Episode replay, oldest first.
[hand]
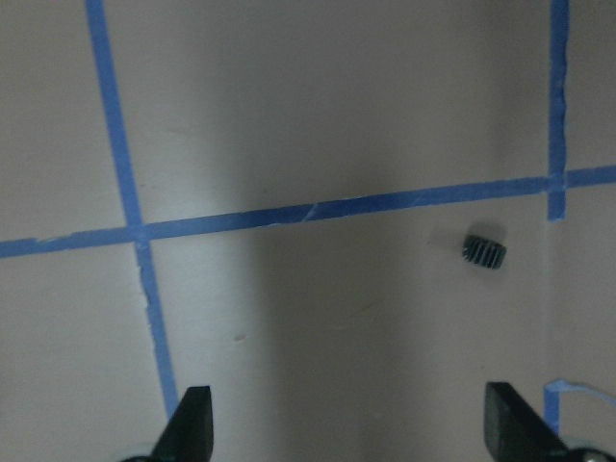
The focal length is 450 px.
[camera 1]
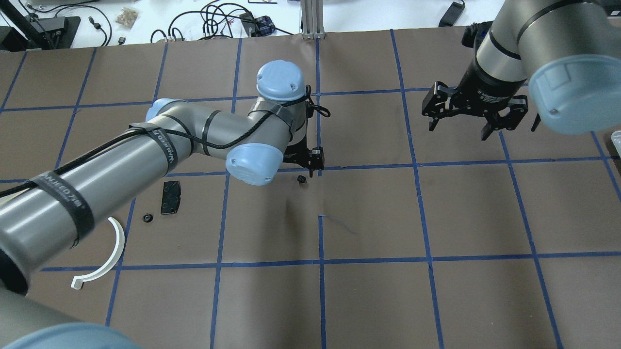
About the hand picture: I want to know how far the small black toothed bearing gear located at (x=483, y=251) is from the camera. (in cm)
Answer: 25.4
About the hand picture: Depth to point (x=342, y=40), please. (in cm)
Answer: 23.7
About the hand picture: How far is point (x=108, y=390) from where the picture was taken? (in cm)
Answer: 29.2
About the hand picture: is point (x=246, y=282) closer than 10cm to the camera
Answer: no
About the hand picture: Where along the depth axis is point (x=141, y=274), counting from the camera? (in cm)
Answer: 27.2
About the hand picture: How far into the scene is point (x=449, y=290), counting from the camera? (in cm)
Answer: 26.5
